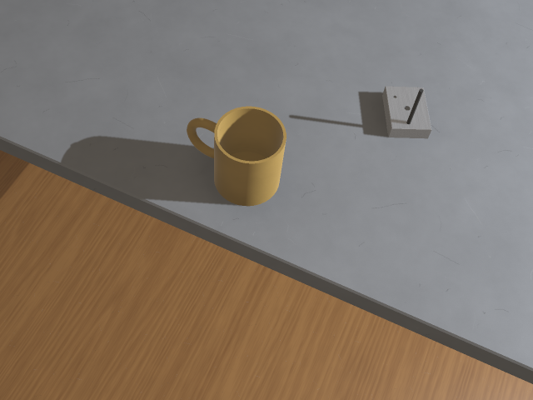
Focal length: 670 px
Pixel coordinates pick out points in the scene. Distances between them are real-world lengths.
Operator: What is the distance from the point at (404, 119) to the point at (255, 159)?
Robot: 0.181 meters
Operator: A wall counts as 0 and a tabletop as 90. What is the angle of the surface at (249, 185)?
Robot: 0°
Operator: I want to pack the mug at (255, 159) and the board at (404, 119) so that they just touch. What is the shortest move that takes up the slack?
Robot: 0.141 meters
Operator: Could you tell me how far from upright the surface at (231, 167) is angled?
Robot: 0°
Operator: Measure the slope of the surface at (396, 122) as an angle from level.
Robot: 0°
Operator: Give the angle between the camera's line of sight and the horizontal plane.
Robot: 57°
